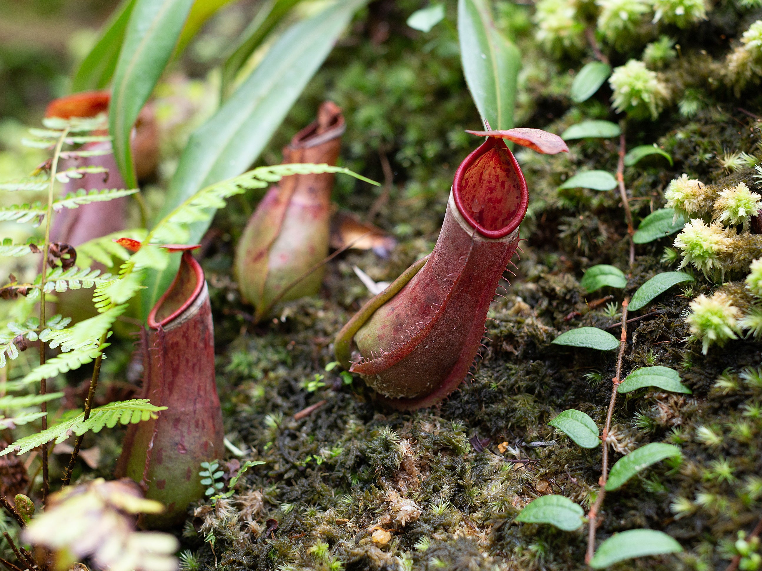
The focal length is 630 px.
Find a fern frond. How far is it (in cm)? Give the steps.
Pixel: (228, 190)
Edges: (139, 252), (349, 170)
Span in the image = √((349 - 139)² + (252 - 170)²) = 225 px
True span ≈ 6.0 cm
Depth = focal length · true span / span in the image = 630 · 6.0 / 225 = 16.8 cm
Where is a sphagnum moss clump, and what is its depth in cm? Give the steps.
Pixel: (638, 91)
Edges: (615, 68), (660, 112)
Span in the image = √((660 - 615)² + (112 - 68)²) = 63 px
True span ≈ 2.1 cm
Depth = focal length · true span / span in the image = 630 · 2.1 / 63 = 21.0 cm
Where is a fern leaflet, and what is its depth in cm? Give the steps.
Pixel: (65, 363)
Edges: (21, 380), (109, 344)
Span in the image = √((109 - 21)² + (380 - 344)²) = 95 px
True span ≈ 2.2 cm
Depth = focal length · true span / span in the image = 630 · 2.2 / 95 = 14.6 cm
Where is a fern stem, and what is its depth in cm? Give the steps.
Pixel: (43, 307)
Edges: (43, 502), (67, 127)
Span in the image = √((67 - 43)² + (502 - 127)²) = 376 px
True span ≈ 10.5 cm
Depth = focal length · true span / span in the image = 630 · 10.5 / 376 = 17.6 cm
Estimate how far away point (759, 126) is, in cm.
19.3
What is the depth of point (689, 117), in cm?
21.4
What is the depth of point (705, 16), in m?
0.218
